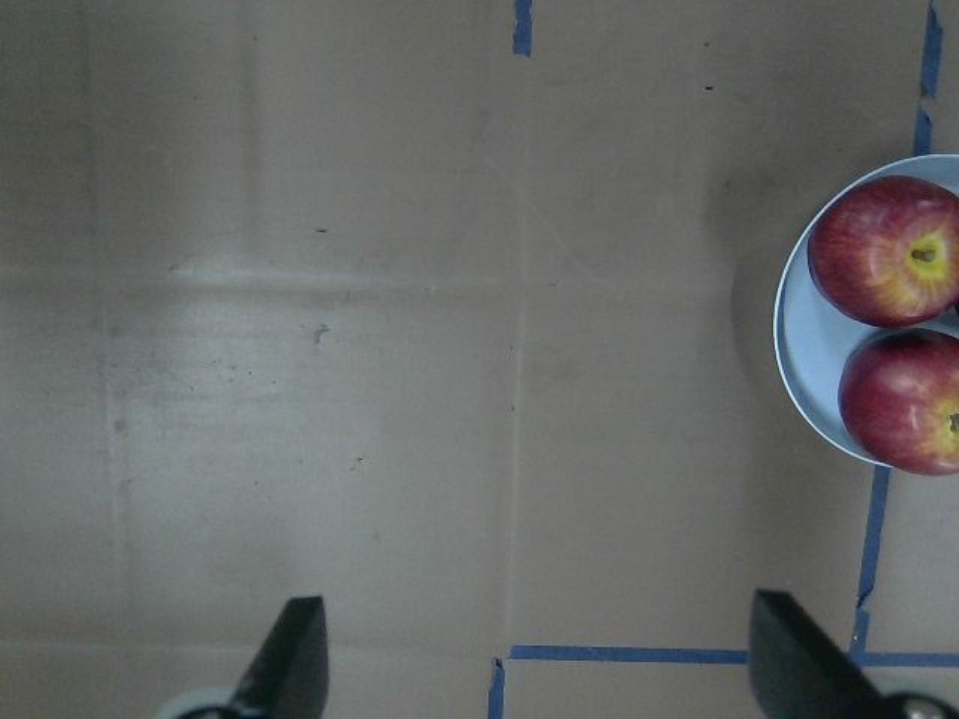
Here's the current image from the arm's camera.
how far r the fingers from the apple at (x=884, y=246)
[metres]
Roughly 0.286 metres.
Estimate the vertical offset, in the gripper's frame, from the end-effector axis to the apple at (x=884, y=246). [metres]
0.095 metres up.
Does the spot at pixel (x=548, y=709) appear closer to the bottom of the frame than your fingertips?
Yes.
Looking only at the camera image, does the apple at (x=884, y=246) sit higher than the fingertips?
Yes.
